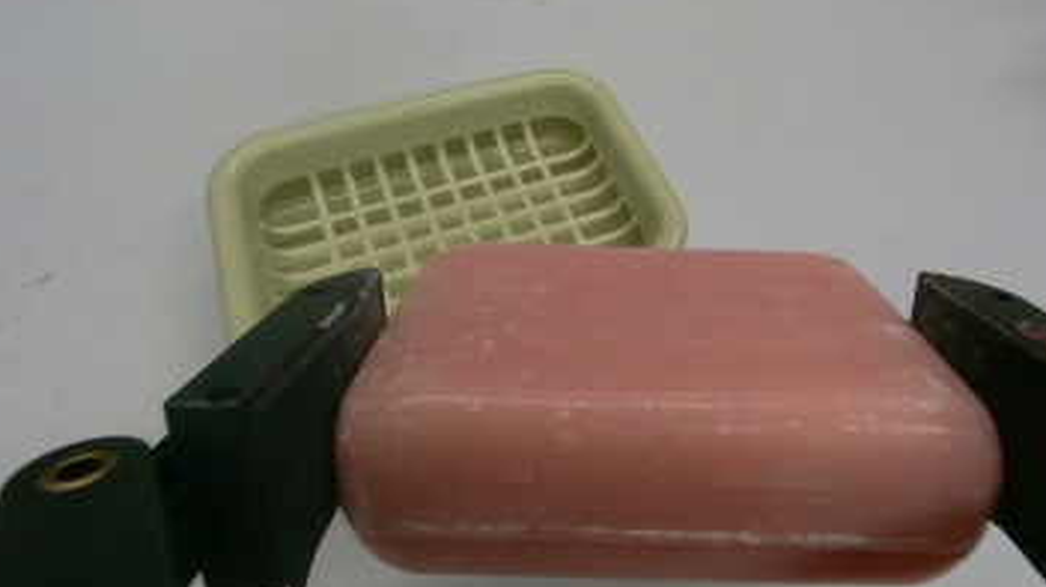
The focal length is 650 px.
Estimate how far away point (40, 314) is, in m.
0.184
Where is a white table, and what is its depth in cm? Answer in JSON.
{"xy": [847, 34], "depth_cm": 28.6}
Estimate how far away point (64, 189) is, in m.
0.208
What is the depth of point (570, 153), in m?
0.209
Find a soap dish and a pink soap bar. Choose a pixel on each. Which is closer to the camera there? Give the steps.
Soap dish: at (442, 195), depth ≈ 19.9 cm
Pink soap bar: at (672, 406), depth ≈ 6.8 cm
Comparison: 6.8 < 19.9
Answer: pink soap bar
